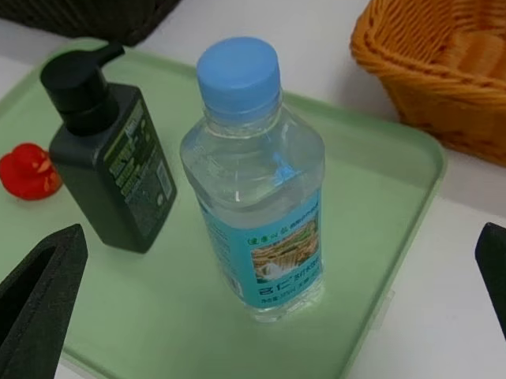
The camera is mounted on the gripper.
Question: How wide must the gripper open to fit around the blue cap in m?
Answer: 0.032

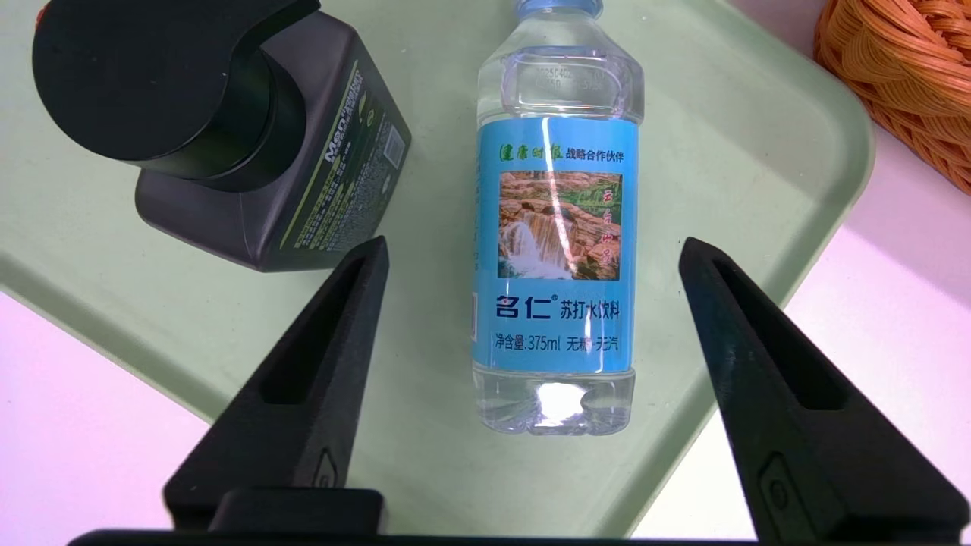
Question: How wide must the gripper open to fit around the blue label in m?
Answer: 0.054

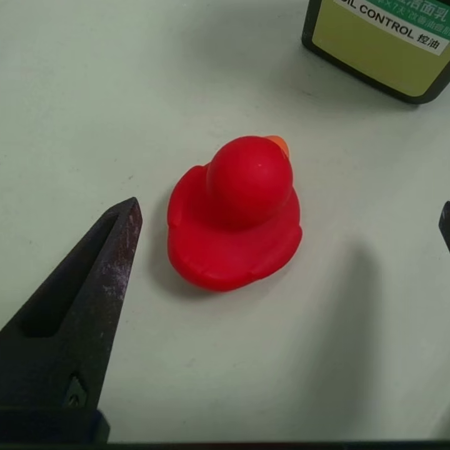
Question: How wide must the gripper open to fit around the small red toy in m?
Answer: 0.043

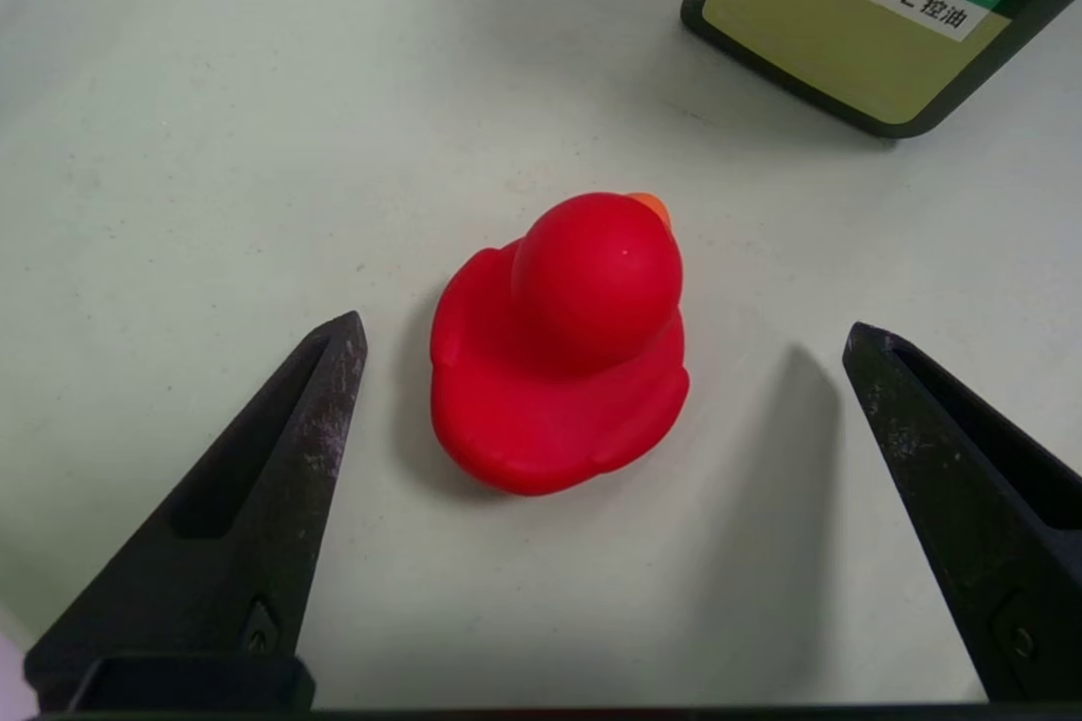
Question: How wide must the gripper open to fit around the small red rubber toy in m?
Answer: 0.043

